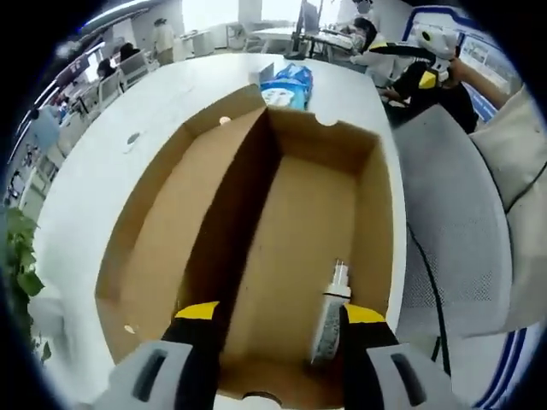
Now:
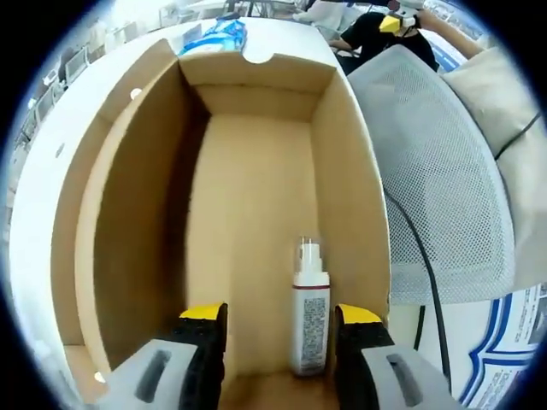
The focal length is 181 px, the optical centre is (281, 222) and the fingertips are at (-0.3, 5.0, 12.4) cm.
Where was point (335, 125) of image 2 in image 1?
[373, 182]
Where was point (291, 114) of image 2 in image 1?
[343, 165]
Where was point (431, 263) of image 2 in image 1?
[440, 298]
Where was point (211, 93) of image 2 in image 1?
[286, 138]
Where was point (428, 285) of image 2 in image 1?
[436, 315]
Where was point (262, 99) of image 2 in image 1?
[324, 151]
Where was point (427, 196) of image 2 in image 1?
[444, 241]
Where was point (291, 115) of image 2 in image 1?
[342, 166]
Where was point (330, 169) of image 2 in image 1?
[365, 213]
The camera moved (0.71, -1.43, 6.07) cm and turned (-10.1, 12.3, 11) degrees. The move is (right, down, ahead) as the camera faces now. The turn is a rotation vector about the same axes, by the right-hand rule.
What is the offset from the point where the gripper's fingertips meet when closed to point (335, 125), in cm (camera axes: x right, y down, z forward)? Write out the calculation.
Same point in image 1: (373, 182)
Lens distortion: too large to triangulate
Depth: about 13.6 cm
Right of the camera: about 4.7 cm
Down from the camera: about -8.4 cm
From the fingertips = (right, down, depth) - fingertips = (4.7, -8.4, 13.6) - (-0.3, 5.0, 12.4) = (5.0, -13.4, 1.2) cm
Would the fingertips close on that exact spot? no
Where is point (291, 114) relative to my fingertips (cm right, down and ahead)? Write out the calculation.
Same point in image 1: (343, 165)
Lens distortion: too large to triangulate
Depth: about 18.8 cm
Right of the camera: about 1.1 cm
Down from the camera: about -13.0 cm
From the fingertips = (right, down, depth) - fingertips = (1.1, -13.0, 18.8) - (-0.3, 5.0, 12.4) = (1.4, -18.0, 6.4) cm
Would the fingertips close on that exact spot? no
